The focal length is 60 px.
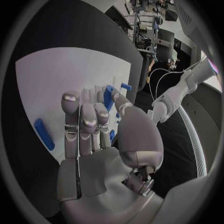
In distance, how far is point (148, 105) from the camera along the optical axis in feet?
5.981

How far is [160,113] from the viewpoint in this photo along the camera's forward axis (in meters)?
0.253

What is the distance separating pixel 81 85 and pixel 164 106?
0.347 metres

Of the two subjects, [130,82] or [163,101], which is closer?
[163,101]

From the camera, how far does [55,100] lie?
78mm

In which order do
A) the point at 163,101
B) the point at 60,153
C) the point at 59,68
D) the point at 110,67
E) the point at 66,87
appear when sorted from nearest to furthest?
the point at 59,68, the point at 66,87, the point at 60,153, the point at 110,67, the point at 163,101

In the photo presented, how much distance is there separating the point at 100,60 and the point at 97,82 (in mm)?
43

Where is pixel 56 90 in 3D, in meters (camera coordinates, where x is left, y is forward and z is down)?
(0.083, 0.074, -0.027)

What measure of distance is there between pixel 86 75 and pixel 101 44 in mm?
74

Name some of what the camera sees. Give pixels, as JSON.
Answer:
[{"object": "blue cylinder", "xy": [44, 133]}]

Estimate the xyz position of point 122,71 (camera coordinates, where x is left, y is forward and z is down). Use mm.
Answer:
(-51, 225, -128)

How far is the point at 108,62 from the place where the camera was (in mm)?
147

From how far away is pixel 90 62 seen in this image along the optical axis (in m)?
0.106

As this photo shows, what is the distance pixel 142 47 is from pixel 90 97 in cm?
139.8

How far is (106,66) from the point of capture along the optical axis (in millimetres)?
145

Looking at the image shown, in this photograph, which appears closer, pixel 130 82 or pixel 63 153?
pixel 63 153

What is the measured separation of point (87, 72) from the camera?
11.0 cm

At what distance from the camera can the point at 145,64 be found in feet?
3.489
